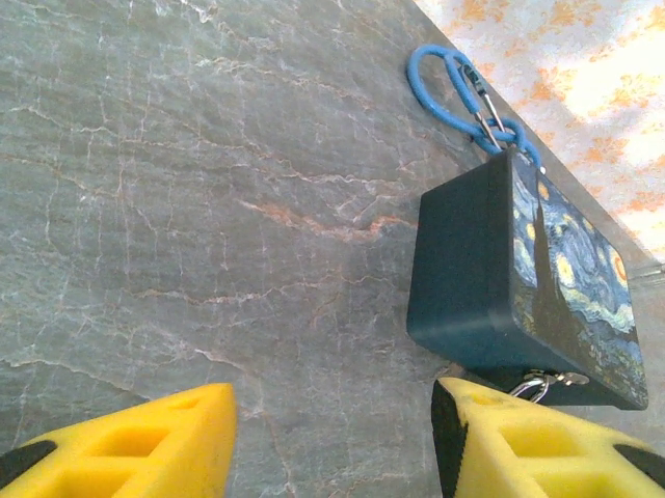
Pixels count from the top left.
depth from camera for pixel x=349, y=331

9.2 inches

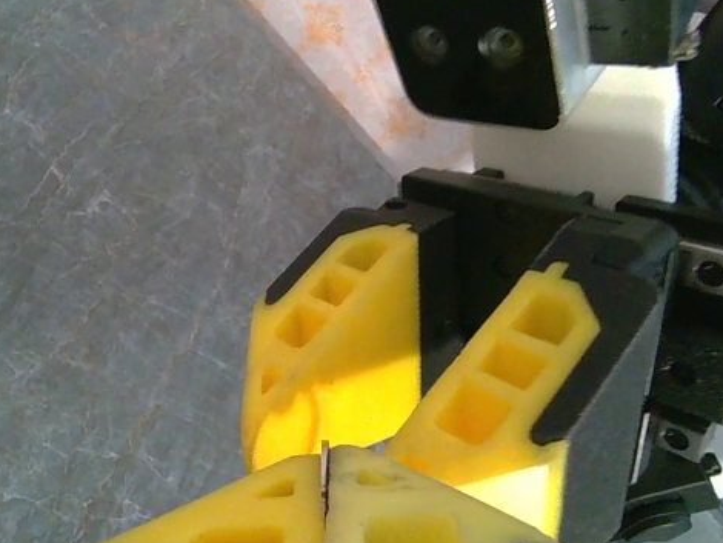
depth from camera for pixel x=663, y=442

5.9 inches

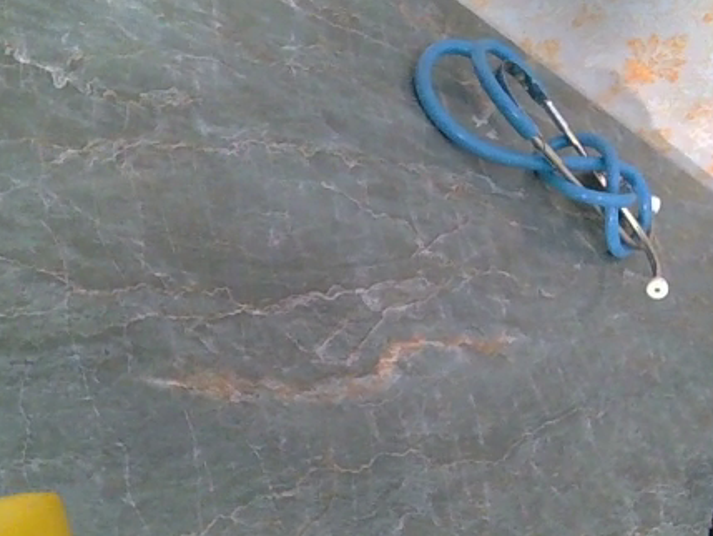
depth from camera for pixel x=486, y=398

11.5 inches

